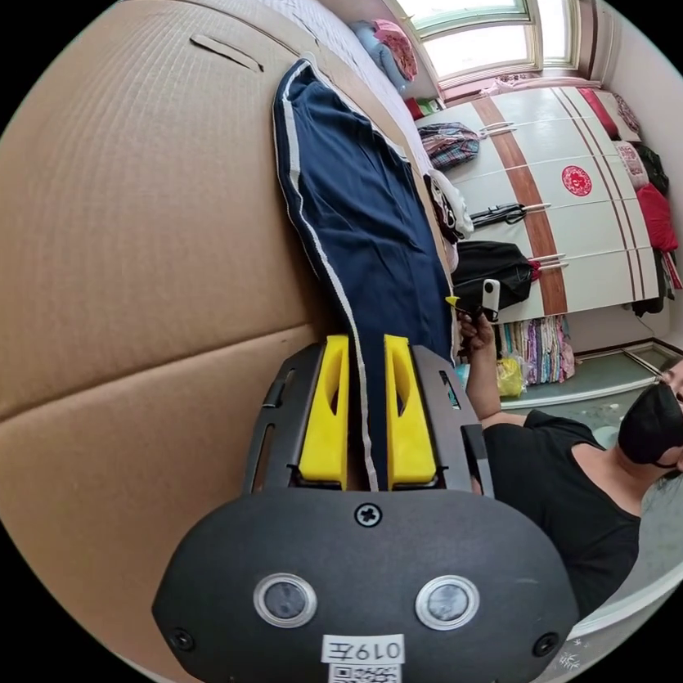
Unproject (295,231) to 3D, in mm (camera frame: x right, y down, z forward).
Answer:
(-52, -120, 235)

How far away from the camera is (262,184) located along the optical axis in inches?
8.03

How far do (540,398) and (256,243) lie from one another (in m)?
2.887

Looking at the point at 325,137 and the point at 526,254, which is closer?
the point at 325,137

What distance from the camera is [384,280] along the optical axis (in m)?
0.392

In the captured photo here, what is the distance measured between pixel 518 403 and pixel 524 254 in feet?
5.419

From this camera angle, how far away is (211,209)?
16.0cm

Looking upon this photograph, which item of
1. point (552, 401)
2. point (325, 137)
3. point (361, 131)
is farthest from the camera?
point (552, 401)

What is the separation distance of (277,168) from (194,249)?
151 millimetres

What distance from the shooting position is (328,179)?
0.288 metres

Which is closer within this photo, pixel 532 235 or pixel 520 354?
pixel 532 235

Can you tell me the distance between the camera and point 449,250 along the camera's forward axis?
4.532 feet

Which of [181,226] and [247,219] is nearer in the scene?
[181,226]

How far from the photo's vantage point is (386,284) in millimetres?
396

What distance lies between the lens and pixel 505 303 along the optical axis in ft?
6.704

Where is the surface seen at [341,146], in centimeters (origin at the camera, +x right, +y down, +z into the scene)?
(-0.8, -36.3, 33.8)

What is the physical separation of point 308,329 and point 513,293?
8.425 ft

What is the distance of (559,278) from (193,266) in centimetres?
302.6

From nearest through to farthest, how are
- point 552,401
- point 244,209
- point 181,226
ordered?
point 181,226 → point 244,209 → point 552,401

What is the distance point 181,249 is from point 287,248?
0.358ft

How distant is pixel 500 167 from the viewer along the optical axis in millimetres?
1841

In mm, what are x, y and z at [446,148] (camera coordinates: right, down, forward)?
(1211, -2335, 1998)

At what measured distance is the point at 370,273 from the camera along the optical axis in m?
0.353
